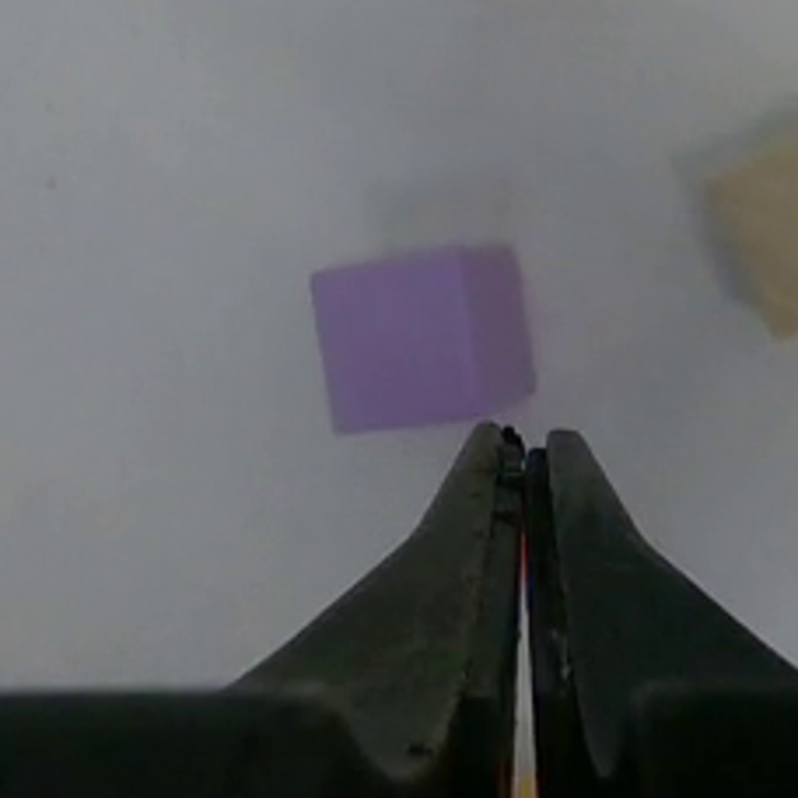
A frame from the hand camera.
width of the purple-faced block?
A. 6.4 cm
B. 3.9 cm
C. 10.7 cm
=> B
